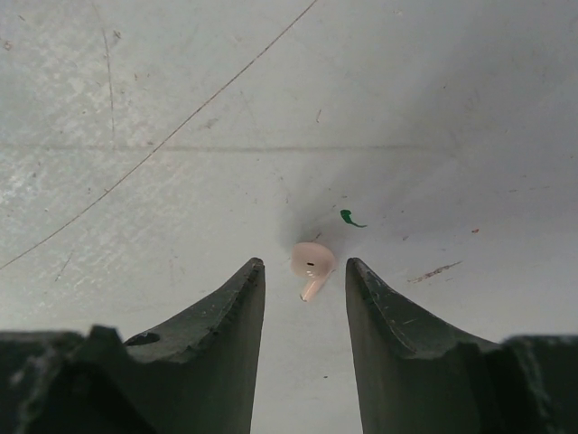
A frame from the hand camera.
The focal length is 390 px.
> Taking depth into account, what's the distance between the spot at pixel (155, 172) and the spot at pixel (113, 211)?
Roughly 1.1 in
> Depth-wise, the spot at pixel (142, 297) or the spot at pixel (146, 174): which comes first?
The spot at pixel (146, 174)
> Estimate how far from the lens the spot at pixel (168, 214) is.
Roughly 6.3 in
